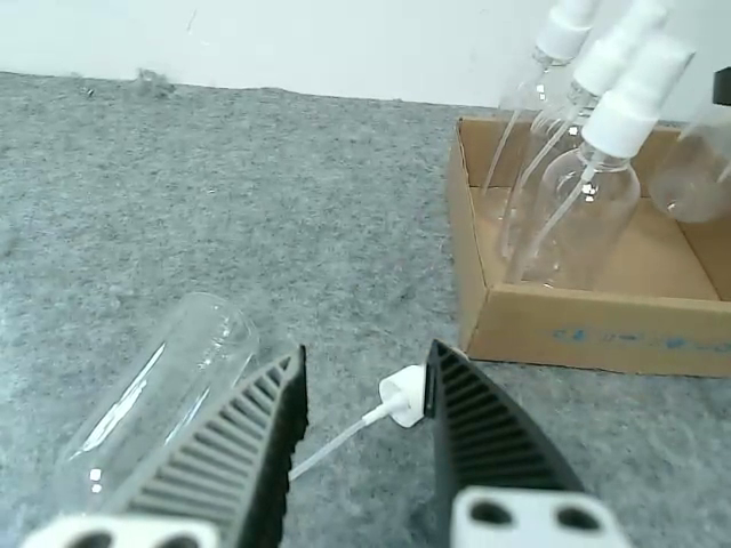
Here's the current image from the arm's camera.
Input: In three-dimensional space, how far apart are pixel column 131, row 153 and pixel column 644, row 134 (millimetres)? Roughly is fine. Number only.
Output: 344
Input: In three-dimensional space, how far apart are pixel column 554, row 32 and pixel column 313, row 433 (millimetres)? Roughly is fine. Number only.
Output: 229
Input: In three-dimensional space, how far apart are pixel column 656, row 433 and pixel column 168, row 316 (millimetres)? Roughly is fine. Number only.
Output: 253
